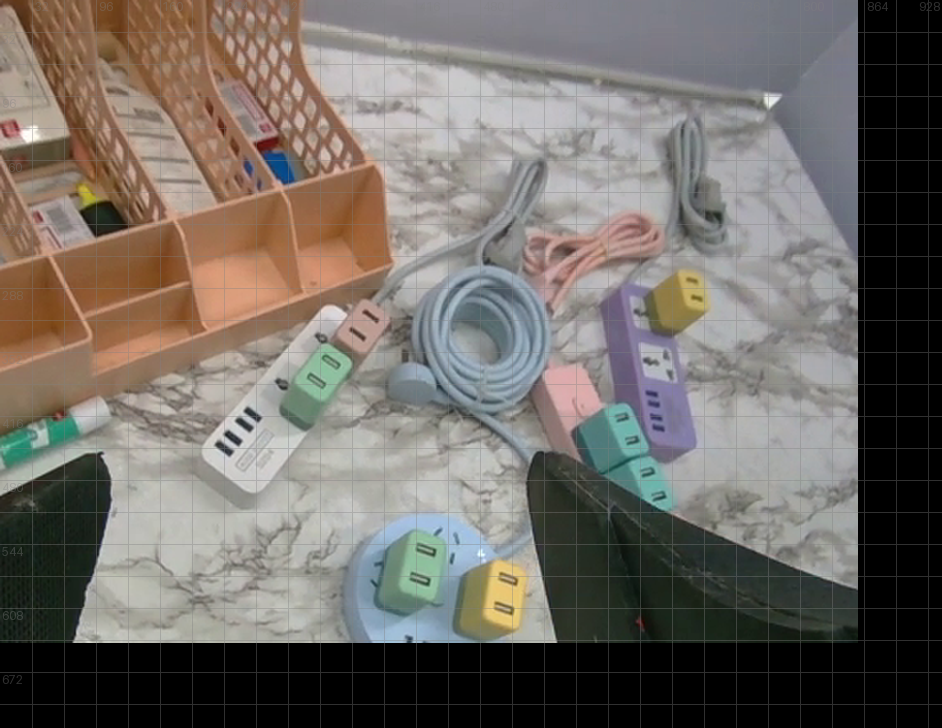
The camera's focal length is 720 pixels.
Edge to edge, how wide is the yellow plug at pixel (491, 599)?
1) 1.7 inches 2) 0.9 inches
1)
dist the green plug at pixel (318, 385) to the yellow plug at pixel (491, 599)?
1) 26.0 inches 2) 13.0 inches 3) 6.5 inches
3)
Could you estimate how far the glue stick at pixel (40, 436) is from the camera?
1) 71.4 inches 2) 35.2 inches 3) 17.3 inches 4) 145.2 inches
3)
